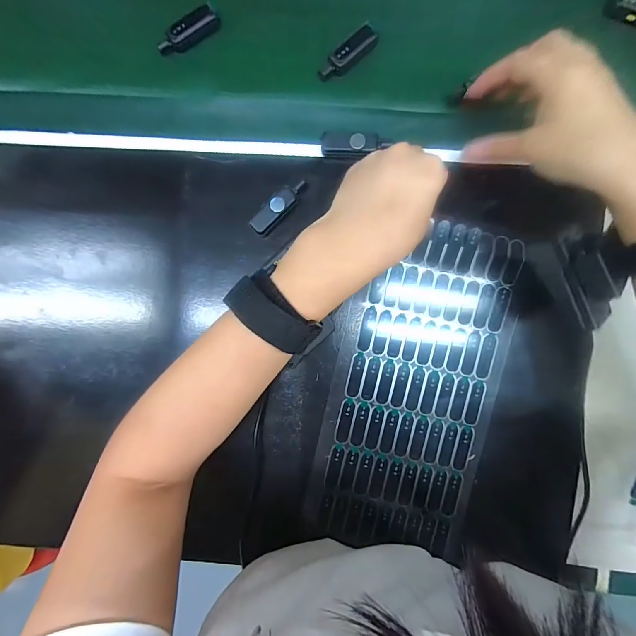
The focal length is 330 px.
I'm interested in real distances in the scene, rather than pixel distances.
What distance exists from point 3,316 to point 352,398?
31.4 cm

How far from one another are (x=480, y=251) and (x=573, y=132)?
0.320 feet

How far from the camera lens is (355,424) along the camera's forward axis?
0.957ft

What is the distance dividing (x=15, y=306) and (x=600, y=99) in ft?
1.478

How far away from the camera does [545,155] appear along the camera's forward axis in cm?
21.3

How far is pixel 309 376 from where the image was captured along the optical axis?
11.42 inches

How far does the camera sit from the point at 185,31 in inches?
11.05

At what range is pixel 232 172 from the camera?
28.1cm

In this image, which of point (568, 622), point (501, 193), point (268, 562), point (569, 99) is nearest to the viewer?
point (568, 622)

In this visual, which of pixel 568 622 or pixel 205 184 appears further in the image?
pixel 205 184

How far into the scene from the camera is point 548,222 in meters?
0.273

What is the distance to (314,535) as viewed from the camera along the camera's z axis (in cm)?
29.3

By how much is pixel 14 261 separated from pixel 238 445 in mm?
254

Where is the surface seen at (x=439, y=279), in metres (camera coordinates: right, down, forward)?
(0.103, -0.033, 0.283)

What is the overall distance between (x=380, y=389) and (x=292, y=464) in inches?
4.02

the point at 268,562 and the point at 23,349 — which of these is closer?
the point at 268,562

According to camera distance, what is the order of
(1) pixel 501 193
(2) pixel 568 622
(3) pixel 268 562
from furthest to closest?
(1) pixel 501 193 → (3) pixel 268 562 → (2) pixel 568 622

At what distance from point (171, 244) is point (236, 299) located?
0.458ft

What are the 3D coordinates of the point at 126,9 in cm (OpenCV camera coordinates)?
(-39.5, -63.5, 68.5)

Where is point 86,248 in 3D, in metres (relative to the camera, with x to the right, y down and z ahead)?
(-0.202, -0.061, 0.290)

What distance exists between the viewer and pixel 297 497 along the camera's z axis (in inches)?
11.51

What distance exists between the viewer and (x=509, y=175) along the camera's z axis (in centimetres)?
27.2

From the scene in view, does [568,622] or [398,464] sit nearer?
[568,622]
